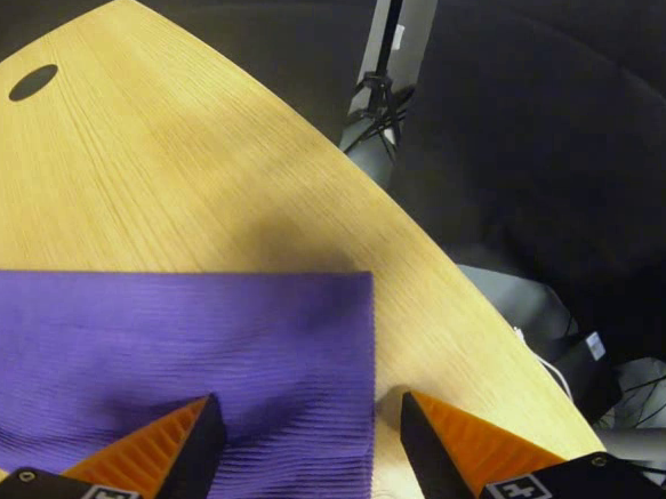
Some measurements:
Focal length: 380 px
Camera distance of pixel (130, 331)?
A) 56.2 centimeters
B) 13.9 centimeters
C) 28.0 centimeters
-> B
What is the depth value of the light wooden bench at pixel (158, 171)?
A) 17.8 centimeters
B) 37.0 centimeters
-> A
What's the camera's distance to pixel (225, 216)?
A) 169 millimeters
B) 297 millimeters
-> A
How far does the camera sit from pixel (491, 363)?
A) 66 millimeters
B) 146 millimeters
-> B
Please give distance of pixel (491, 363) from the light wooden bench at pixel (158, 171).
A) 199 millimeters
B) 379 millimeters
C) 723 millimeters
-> A
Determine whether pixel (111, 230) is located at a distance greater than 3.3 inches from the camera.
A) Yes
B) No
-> A
